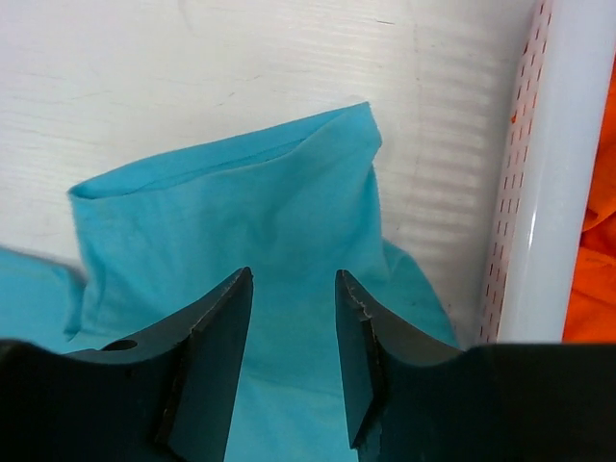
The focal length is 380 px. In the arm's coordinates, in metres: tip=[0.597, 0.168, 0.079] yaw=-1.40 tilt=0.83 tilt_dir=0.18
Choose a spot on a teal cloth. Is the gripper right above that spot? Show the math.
Teal cloth: pixel (279, 201)
Going straight down, the gripper lands at: (297, 261)
Gap right in the image ≈ -0.010 m
Gap up in the image ≈ 0.031 m
Image right, in the arm's axes = (cos(yaw), sin(yaw)) = (cos(-1.40), sin(-1.40)) = (0.170, -0.985)
Image up, in the arm's axes = (-sin(yaw), cos(yaw)) = (0.985, 0.170)
Move = gap right × image right + gap up × image up = -0.010 × (0.170, -0.985) + 0.031 × (0.985, 0.170) = (0.029, 0.015) m
Goal = tip + move = (0.597, 0.168) + (0.029, 0.015) = (0.626, 0.183) m
Length of the move = √(0.029² + 0.015²) = 0.033 m
Lined up (within 0.02 m)? 0.033 ≥ 0.02, so no
